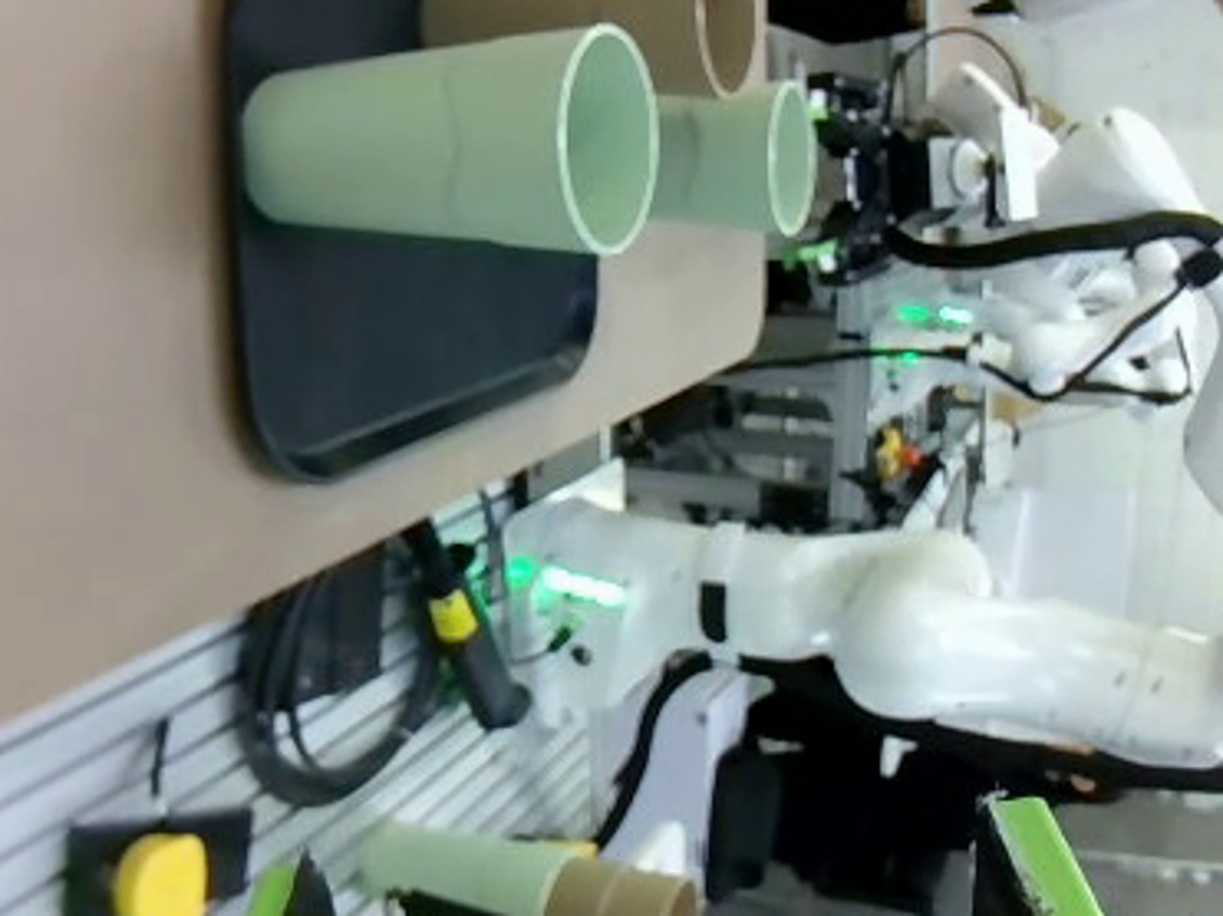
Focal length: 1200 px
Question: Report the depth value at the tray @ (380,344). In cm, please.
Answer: 59.5 cm

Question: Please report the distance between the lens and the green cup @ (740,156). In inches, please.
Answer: 24.7 in

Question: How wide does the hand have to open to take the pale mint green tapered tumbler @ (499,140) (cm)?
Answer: 7.2 cm

